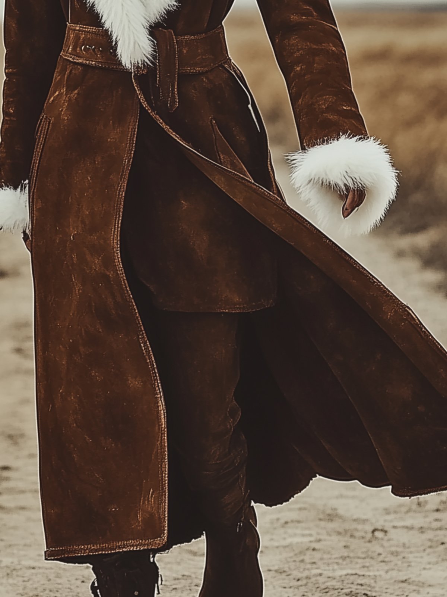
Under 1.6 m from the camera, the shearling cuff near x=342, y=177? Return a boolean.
False
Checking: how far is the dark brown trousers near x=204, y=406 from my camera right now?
The depth is 3.26 m.
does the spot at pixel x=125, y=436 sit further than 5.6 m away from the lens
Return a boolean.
False
